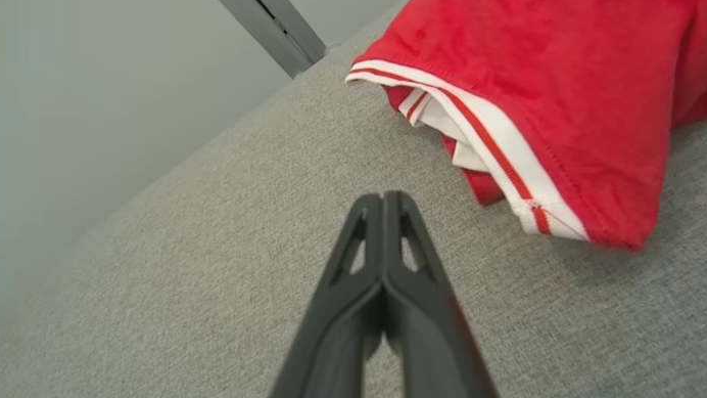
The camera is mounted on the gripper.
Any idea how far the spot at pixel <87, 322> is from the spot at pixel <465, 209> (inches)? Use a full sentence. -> In the real scene, the spot at pixel <87, 322> and the spot at pixel <465, 209> are separated by 11.1 in, point to point.
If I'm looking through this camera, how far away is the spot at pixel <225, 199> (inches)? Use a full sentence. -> The distance between the lens and the spot at pixel <225, 199> is 13.4 in.
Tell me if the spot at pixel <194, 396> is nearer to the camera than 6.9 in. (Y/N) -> N.
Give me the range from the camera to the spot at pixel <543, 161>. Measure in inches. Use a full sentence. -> The spot at pixel <543, 161> is at a depth of 6.5 in.
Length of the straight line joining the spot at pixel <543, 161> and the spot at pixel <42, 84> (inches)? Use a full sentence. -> In the real scene, the spot at pixel <543, 161> and the spot at pixel <42, 84> are separated by 23.7 in, point to point.
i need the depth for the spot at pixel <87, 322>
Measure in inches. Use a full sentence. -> Looking through the camera, the spot at pixel <87, 322> is about 14.1 in away.
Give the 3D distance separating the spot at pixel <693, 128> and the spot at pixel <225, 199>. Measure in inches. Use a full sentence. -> A straight line from the spot at pixel <693, 128> to the spot at pixel <225, 199> would be 10.4 in long.
